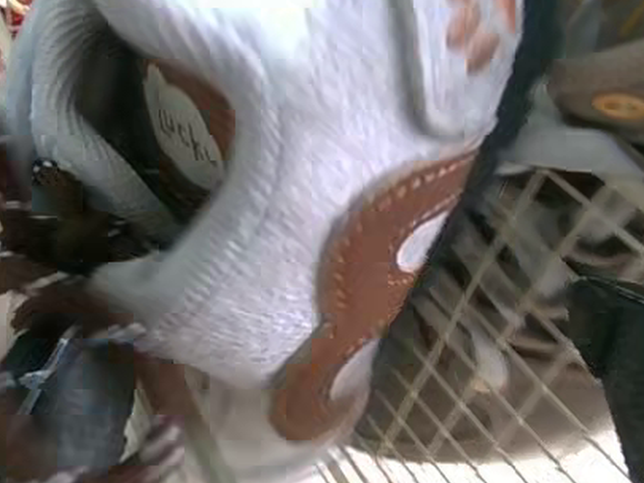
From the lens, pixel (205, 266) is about 7.2 centimeters away.
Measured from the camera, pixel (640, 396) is 8.4 centimeters away.
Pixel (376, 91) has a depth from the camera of 7.3 centimeters.
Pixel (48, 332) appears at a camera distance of 7.1 centimeters.
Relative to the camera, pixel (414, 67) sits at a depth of 7.4 centimeters.
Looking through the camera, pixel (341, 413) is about 11.4 centimeters away.
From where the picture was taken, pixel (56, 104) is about 7.8 centimeters away.
